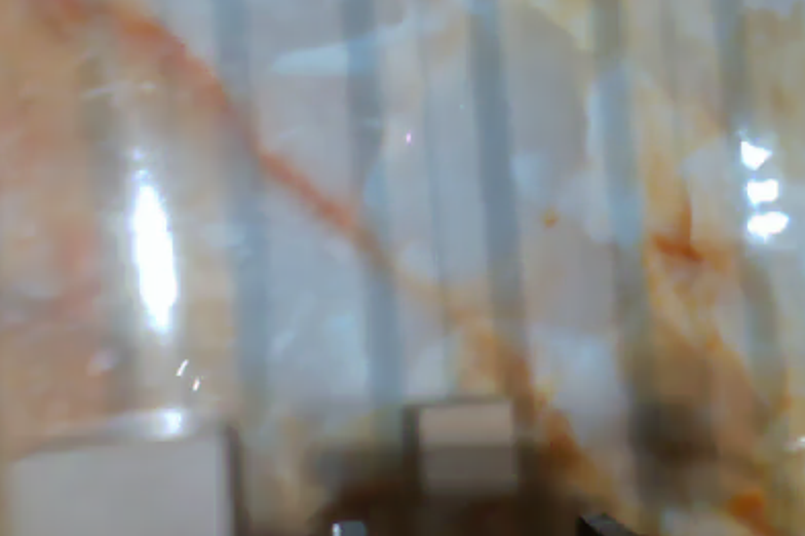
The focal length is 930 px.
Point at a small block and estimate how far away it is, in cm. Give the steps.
Position in the image: (465, 430)
Edge pixels: (420, 449), (517, 445)
Span in pixels = √((517 − 420)² + (449 − 445)²) = 97 px
Actual span ≈ 3.1 cm
Depth = focal length × actual span / span in pixels = 930 × 3.1 / 97 = 29.7 cm
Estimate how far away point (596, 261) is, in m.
0.329
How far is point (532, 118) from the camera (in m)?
0.330
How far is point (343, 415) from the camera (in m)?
0.318
